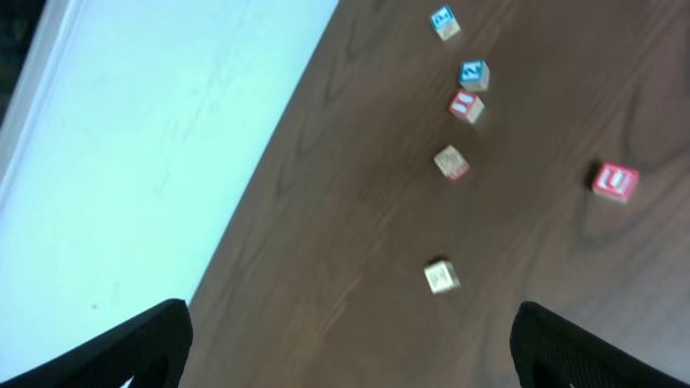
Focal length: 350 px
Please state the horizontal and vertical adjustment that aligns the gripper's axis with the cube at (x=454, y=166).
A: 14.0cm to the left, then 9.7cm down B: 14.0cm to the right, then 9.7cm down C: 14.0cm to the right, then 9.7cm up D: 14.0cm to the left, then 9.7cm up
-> B: 14.0cm to the right, then 9.7cm down
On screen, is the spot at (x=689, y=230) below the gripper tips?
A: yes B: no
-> B: no
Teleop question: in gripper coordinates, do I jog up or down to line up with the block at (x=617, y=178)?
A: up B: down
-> B: down
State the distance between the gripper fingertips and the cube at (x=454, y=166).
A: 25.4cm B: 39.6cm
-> B: 39.6cm
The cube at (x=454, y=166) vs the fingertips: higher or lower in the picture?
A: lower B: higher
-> B: higher
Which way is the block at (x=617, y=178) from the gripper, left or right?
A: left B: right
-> B: right
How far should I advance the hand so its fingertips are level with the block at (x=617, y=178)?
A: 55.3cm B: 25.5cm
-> B: 25.5cm
